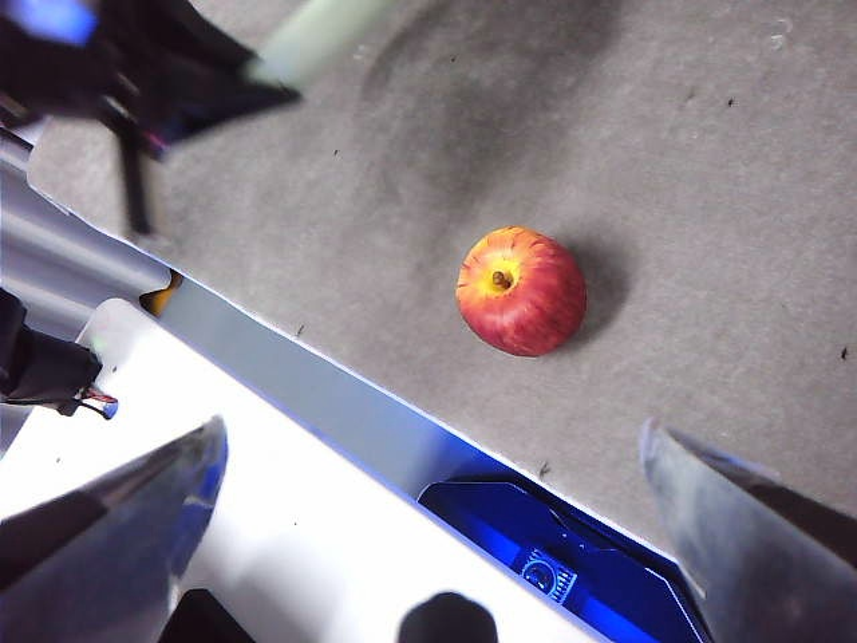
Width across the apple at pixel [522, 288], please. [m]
A grasp on the apple at pixel [522, 288] requires a jaw opening of about 0.07 m.

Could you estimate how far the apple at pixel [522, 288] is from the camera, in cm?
The z-distance from the camera to the apple at pixel [522, 288] is 32 cm.

